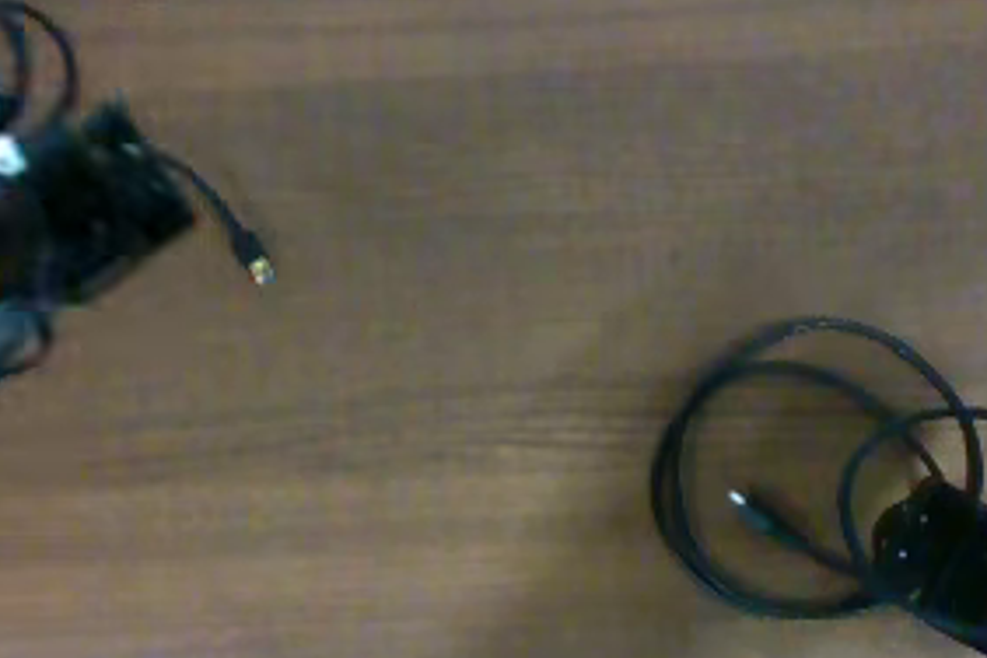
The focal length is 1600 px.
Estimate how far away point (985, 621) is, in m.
0.777
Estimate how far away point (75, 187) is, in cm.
69.7
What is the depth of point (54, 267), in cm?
68.3
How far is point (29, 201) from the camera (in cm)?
66.8
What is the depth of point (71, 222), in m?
0.698
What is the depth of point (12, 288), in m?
0.657
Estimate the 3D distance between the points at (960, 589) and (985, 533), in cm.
3.0
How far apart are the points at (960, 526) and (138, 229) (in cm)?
41.5
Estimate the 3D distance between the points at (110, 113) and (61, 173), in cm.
4.2
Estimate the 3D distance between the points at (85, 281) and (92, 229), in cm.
2.3
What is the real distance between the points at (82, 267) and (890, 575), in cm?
41.5
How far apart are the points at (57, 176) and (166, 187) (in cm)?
4.7
